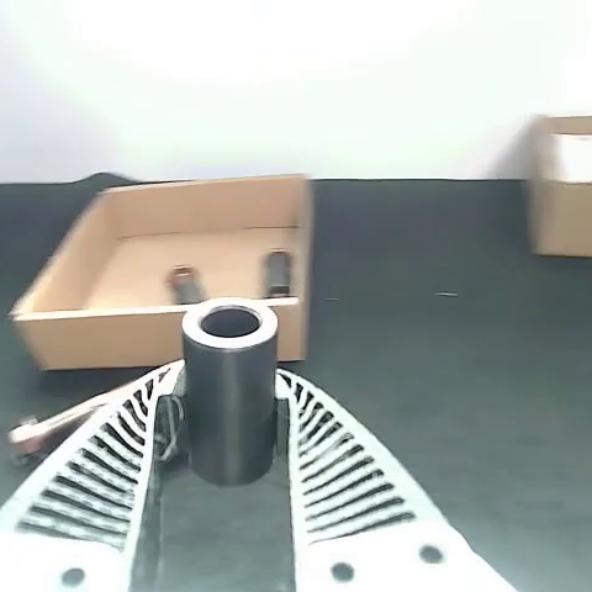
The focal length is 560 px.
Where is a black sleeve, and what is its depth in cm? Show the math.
Location: (228, 400)
Edge pixels: (230, 297), (230, 485)
Apparent span = 485 - 297 = 188 px
True span ~ 4.2 cm
Distance = focal length * true span / apparent span = 560 * 4.2 / 188 = 12.5 cm
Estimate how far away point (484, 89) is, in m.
0.414
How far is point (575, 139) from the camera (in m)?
0.399
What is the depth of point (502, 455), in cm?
25.0
